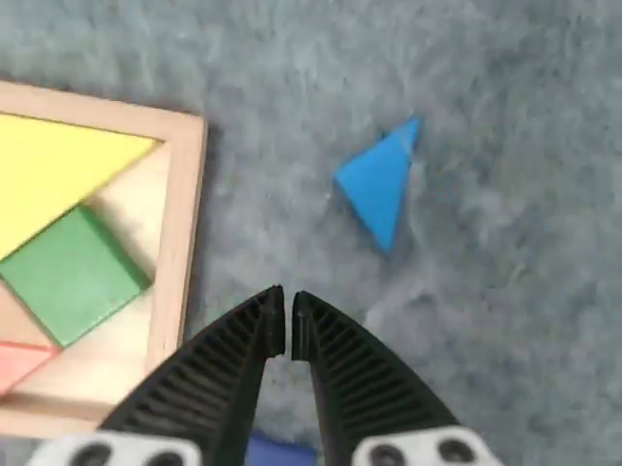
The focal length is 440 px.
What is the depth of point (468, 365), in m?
0.17
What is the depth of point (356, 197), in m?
0.15
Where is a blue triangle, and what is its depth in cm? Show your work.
Position in the image: (379, 182)
Opposite edges: (336, 170), (405, 186)
Span in pixels = √((405 - 336)² + (186 - 170)²) = 71 px
True span ≈ 2.4 cm
Depth = focal length × true span / span in pixels = 440 × 2.4 / 71 = 14.9 cm
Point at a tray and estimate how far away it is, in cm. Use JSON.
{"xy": [182, 223], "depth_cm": 15.6}
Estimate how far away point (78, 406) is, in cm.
16.7
